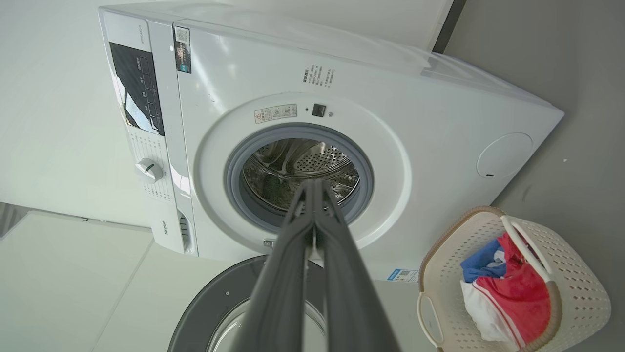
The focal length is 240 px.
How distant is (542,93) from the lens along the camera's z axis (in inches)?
19.90

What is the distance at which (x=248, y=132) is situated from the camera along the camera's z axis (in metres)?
0.470

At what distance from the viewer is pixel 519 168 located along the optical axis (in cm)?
50.2

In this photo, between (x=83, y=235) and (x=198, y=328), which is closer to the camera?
(x=198, y=328)

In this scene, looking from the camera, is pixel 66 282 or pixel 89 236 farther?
pixel 89 236

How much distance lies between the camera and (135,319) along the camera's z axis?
1.119m

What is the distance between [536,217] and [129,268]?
174.3 centimetres

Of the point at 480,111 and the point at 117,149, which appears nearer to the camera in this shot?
the point at 480,111

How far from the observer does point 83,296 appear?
114.8cm

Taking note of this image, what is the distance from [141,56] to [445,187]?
628 mm

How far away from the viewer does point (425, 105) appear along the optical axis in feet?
1.361

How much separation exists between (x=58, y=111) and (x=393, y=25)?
1.499 meters

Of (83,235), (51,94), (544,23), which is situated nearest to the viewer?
(544,23)

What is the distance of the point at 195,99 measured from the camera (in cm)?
41.8

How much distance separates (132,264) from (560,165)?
5.940 ft

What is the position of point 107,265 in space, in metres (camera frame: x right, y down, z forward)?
(-1.125, 0.510, 1.304)

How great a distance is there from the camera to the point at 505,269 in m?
0.455

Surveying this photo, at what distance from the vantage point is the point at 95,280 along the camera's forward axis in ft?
4.020

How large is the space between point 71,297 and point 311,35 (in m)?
1.613

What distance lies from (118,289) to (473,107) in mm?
1663

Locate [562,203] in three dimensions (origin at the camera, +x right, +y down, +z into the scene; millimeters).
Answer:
(478, 57, 437)

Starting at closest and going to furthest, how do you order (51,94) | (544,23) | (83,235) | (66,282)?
1. (544,23)
2. (51,94)
3. (66,282)
4. (83,235)

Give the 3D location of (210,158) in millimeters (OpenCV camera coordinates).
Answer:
(-208, -31, 506)
